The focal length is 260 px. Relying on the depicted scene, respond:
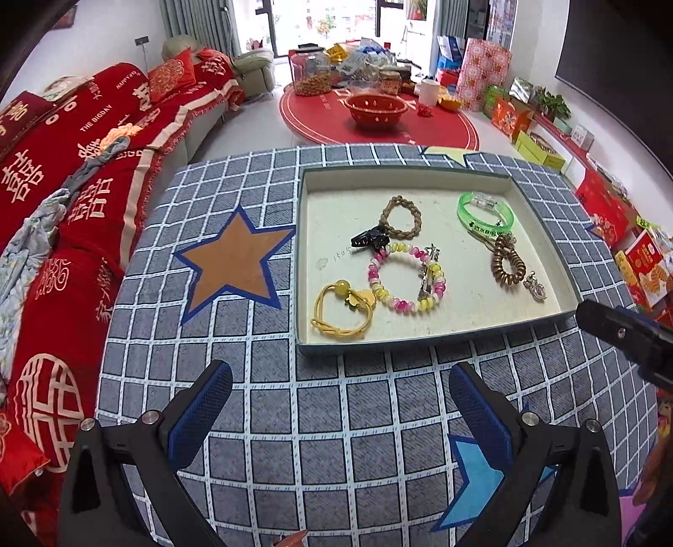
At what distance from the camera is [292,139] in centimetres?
141.6

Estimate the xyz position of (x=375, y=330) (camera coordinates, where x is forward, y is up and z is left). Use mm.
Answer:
(214, -35, -30)

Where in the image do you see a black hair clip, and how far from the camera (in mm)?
[370,240], 246 mm

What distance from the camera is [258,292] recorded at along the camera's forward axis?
0.24 m

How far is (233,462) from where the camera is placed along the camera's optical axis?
0.16 m

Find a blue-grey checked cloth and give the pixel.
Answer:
(336, 420)

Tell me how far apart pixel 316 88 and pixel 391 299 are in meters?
0.99

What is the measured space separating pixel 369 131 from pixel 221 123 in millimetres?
1743

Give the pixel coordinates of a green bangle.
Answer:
[485, 214]

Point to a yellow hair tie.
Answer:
(340, 311)

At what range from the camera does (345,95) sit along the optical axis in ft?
2.64

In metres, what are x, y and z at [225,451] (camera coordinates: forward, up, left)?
(0.165, -0.131, 0.092)

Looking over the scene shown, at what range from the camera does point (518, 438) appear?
2.10 inches

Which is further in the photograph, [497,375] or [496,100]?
[496,100]

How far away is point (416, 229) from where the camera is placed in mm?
261

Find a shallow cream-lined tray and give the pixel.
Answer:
(420,340)

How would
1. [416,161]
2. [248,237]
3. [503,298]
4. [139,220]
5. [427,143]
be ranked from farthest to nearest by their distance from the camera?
[139,220] > [427,143] > [416,161] > [248,237] > [503,298]

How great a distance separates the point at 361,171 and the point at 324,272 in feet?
0.47

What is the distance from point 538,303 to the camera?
8.70 inches

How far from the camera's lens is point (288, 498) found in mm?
147

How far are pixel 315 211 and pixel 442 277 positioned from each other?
0.16 metres

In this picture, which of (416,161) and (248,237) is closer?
(248,237)

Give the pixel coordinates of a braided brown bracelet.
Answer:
(400, 216)
